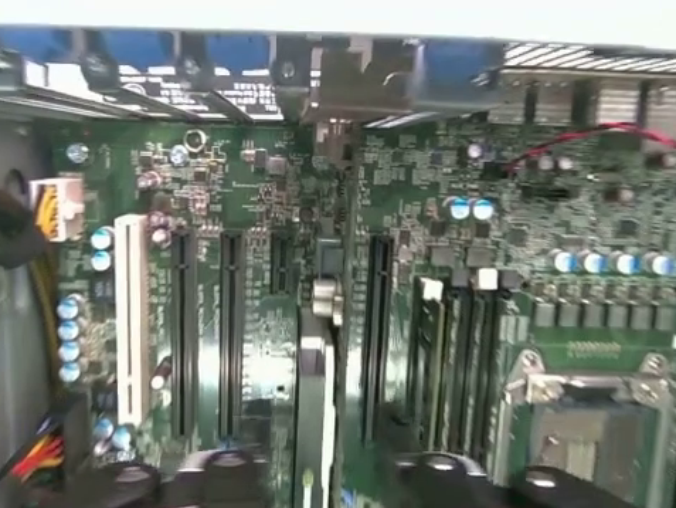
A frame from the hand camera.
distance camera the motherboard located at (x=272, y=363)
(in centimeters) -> 24.0
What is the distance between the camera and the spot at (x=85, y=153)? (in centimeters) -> 21.9
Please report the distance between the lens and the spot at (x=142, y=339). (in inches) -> 8.8
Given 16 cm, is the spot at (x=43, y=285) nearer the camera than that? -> No
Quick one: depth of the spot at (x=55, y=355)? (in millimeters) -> 230
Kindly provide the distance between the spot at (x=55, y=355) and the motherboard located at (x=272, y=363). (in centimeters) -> 9.3
